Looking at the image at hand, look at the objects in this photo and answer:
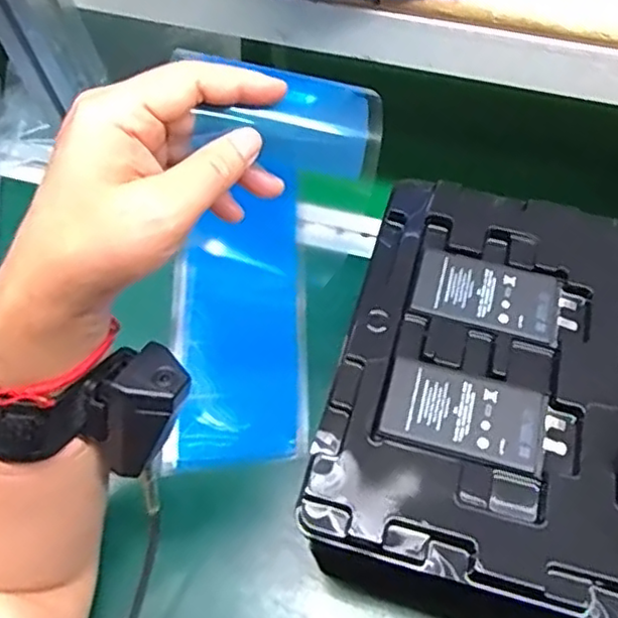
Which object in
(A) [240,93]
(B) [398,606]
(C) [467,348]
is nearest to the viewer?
(A) [240,93]

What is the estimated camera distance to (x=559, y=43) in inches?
13.61

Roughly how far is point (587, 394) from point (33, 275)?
0.898 ft

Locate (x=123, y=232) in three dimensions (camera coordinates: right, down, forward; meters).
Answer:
(-0.071, -0.031, 0.260)

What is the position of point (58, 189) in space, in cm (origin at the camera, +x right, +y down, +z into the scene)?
(-9.4, -4.7, 25.3)

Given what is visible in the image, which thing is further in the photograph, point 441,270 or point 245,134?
point 441,270

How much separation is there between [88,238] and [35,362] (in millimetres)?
73

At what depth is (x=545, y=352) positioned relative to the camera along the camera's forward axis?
36.1cm

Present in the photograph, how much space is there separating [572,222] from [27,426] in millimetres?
315

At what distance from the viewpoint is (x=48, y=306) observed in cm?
27.4

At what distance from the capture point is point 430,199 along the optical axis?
0.405 metres

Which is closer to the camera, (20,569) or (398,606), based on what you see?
(20,569)

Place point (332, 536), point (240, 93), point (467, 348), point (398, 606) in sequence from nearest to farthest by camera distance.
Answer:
point (240, 93) → point (332, 536) → point (467, 348) → point (398, 606)

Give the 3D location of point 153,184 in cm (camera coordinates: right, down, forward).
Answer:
(-6.2, -5.1, 26.5)

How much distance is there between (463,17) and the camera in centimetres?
35.3

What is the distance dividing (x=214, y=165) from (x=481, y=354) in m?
0.184

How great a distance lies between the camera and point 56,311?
0.906 ft

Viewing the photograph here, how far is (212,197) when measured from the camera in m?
0.271

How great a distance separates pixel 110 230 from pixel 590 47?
0.915 feet

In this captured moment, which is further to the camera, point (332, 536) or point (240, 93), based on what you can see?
point (332, 536)

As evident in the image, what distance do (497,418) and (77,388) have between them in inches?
8.16

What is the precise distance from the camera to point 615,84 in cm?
35.6

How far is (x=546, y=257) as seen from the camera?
382 mm
